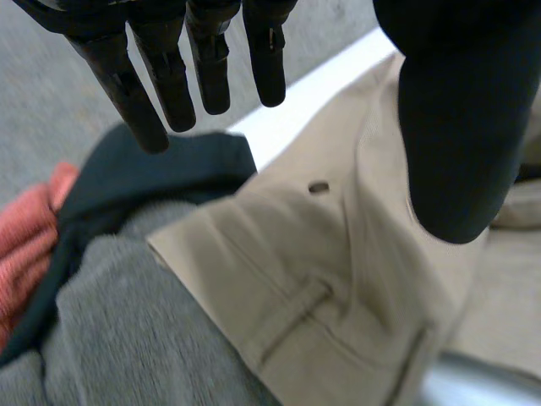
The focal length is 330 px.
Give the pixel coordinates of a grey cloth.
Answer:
[110,338]

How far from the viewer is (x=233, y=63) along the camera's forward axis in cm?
61.8
